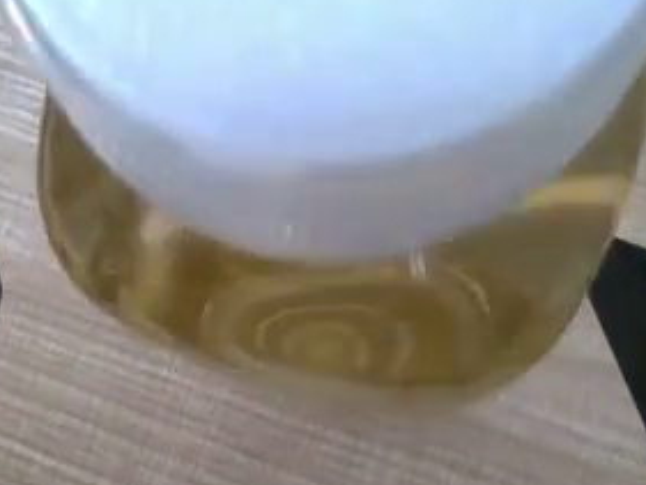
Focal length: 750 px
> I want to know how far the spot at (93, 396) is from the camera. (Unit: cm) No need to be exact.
Estimated at 22 cm.
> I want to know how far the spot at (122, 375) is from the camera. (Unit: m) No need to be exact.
It's 0.22 m away.
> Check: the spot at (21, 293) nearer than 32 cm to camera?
Yes.
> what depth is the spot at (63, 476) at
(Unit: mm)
About 211 mm.
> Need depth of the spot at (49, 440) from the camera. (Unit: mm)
Maybe 213 mm.
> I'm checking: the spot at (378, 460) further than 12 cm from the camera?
Yes.
